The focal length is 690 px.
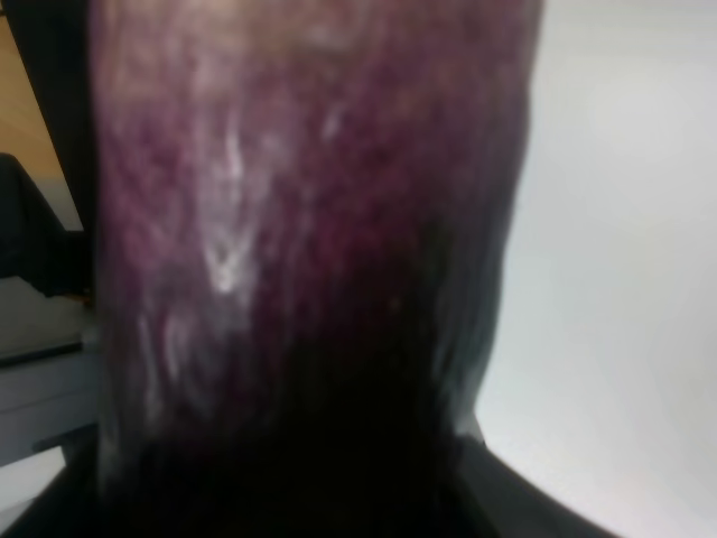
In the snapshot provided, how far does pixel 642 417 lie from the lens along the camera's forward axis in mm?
282

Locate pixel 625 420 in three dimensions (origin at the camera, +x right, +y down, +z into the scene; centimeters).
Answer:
(10.7, 5.7, 28.6)

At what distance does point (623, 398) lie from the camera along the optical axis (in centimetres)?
28.5

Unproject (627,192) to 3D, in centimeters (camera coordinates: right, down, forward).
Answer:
(10.3, -3.6, 27.2)

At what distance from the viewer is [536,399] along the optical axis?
303 millimetres

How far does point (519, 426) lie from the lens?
0.309 m

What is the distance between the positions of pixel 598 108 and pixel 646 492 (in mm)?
157

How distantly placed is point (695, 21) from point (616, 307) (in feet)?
0.362

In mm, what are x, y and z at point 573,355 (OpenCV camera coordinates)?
(88, 31, 293)

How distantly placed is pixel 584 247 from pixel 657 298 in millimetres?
34

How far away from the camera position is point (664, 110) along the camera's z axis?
0.261 metres

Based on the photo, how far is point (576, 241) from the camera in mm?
285

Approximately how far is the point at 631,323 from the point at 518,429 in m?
0.070

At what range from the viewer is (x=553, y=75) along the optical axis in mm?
279

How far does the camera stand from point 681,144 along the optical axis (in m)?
0.260

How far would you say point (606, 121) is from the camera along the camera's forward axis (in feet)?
0.894

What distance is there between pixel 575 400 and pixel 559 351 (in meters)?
0.022

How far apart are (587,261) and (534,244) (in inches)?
0.90
